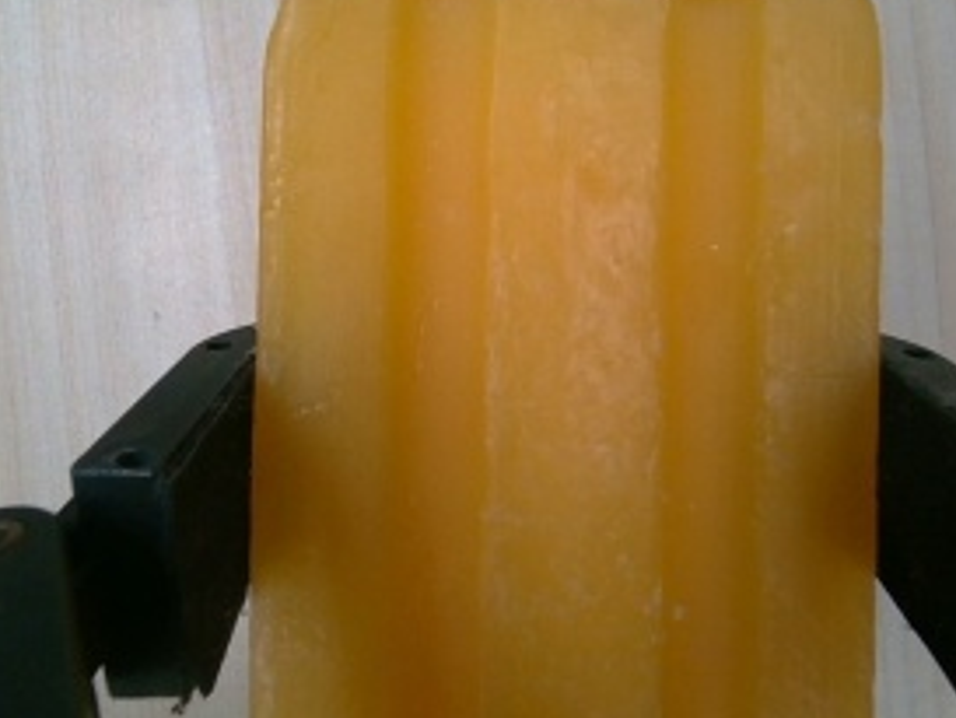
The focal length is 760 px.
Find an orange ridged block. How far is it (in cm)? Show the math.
Pixel: (572, 348)
Opposite edges: (262, 342), (878, 351)
Apparent size = √((878 − 262)² + (351 − 342)²) = 616 px
Actual size ≈ 6.4 cm
Distance from the camera = focal length × actual size ÷ apparent size = 760 × 6.4 ÷ 616 = 7.9 cm
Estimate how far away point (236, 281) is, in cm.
17.0
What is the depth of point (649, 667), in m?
0.075
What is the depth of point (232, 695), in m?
0.170
